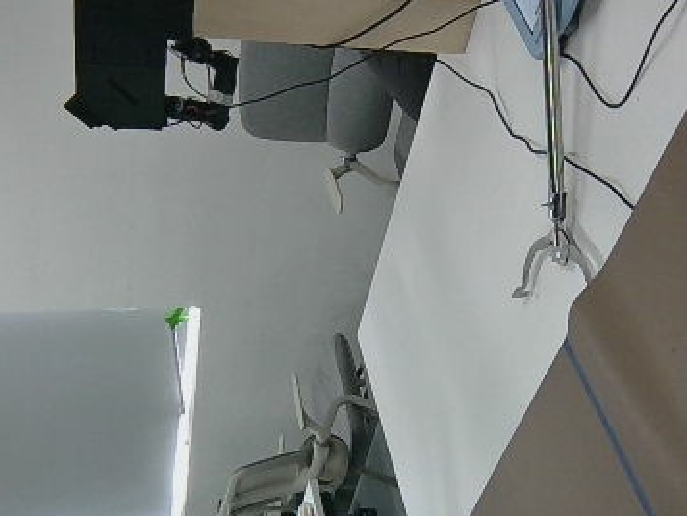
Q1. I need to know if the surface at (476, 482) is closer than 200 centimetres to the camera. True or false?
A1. True.

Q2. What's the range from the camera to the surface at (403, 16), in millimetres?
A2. 1253 millimetres.

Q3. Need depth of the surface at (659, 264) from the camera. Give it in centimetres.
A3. I'd say 69.7 centimetres.

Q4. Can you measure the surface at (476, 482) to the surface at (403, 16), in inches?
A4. 26.6 inches or so.

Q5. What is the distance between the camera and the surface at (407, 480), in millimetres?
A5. Estimated at 1562 millimetres.

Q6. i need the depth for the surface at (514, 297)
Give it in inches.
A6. I'd estimate 44.7 inches.

